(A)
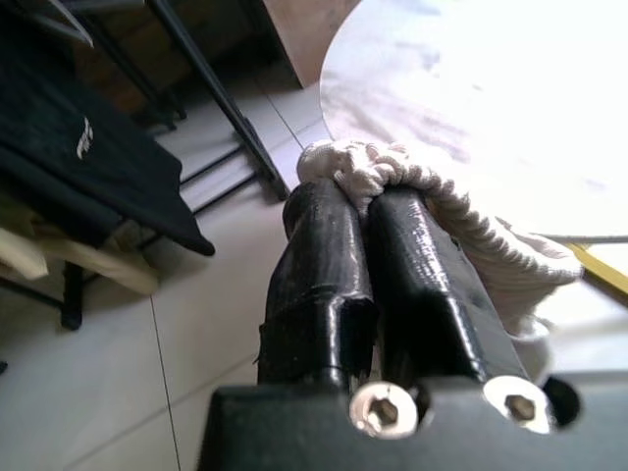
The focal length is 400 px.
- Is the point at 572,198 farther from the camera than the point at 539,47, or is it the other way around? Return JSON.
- {"value": "point at 539,47"}
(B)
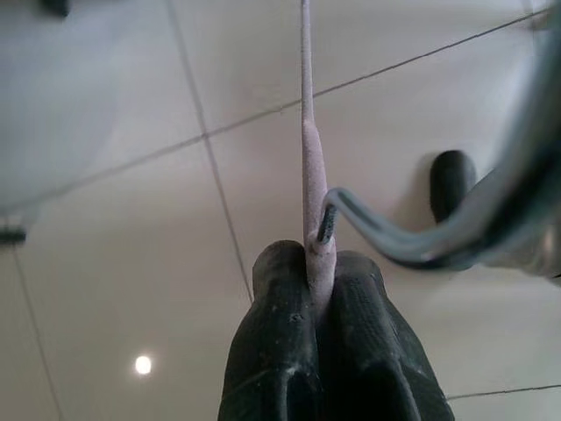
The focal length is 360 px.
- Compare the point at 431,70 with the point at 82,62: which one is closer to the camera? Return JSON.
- {"value": "point at 431,70"}
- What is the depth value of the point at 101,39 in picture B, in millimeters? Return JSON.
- {"value_mm": 783}
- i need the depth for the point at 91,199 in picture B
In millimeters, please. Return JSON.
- {"value_mm": 801}
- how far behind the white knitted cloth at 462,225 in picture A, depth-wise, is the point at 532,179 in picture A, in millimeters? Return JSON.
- {"value_mm": 189}
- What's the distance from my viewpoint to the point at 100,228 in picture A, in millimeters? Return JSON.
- {"value_mm": 762}
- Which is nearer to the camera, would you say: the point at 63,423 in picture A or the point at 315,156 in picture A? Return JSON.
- {"value": "point at 315,156 in picture A"}
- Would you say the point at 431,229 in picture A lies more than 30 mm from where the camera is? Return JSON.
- {"value": true}
